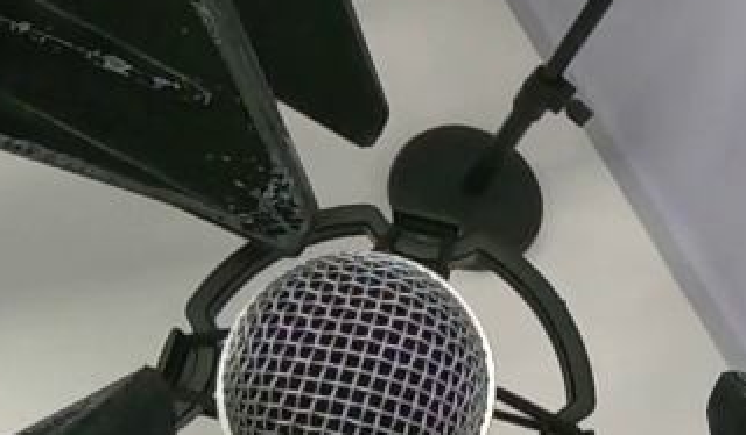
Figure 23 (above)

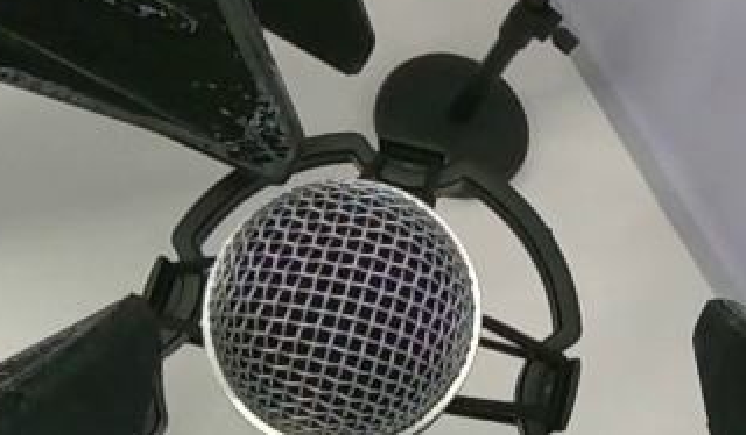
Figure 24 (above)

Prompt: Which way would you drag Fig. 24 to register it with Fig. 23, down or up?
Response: Down

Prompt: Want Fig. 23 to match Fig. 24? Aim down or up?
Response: Down

